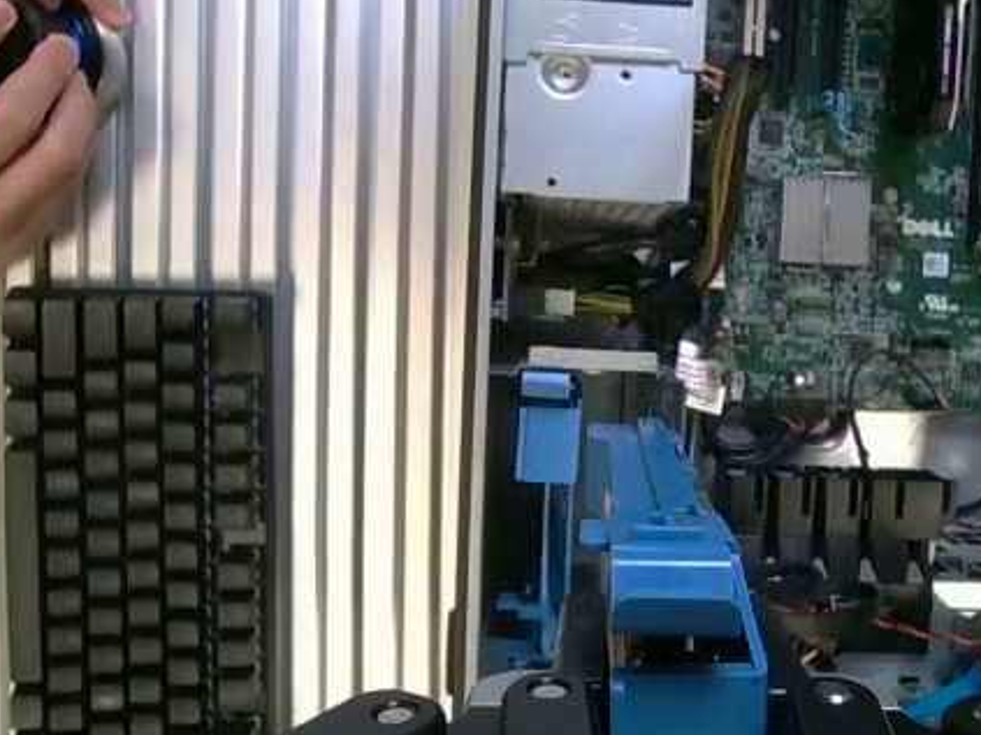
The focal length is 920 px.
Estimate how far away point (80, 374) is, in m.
0.435
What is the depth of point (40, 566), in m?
0.438
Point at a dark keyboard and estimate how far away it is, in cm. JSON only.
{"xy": [140, 393], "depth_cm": 43.5}
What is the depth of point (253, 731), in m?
0.452
